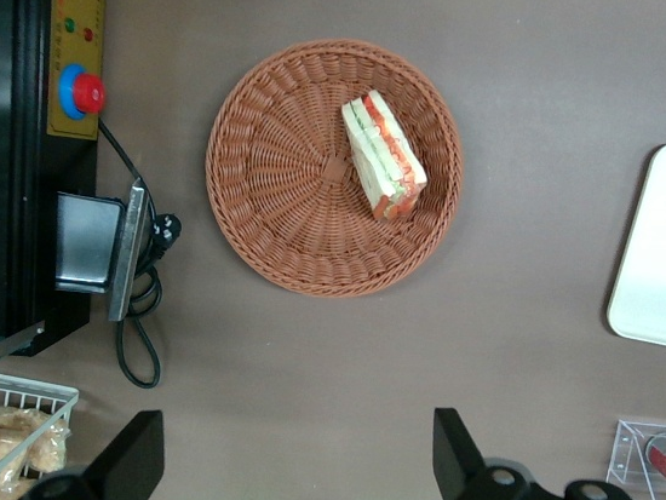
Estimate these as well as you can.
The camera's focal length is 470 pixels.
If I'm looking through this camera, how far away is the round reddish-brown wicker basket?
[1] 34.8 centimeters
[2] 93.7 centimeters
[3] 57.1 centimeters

[3]

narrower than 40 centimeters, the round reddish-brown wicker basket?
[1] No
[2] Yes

[2]

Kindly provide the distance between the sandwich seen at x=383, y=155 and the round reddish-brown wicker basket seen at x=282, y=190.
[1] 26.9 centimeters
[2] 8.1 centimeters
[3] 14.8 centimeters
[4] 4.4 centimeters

[3]

